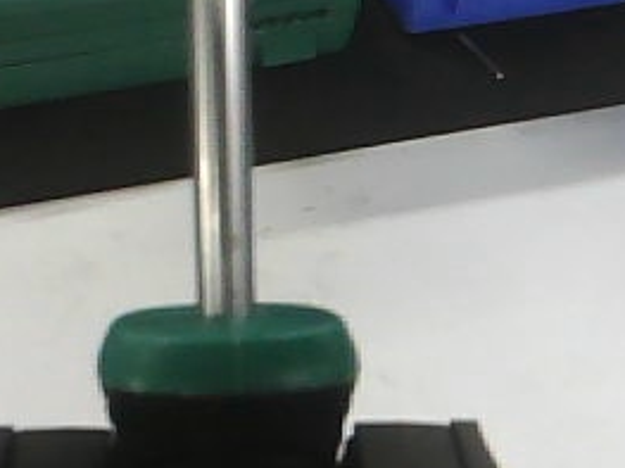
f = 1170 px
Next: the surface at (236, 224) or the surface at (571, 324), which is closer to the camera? The surface at (236, 224).
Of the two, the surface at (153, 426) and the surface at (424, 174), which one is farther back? The surface at (424, 174).
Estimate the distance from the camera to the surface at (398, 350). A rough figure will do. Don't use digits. Sixty-two centimetres.
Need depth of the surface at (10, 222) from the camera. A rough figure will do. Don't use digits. Sixty-six centimetres.
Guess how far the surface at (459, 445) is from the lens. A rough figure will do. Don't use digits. Twelve centimetres.
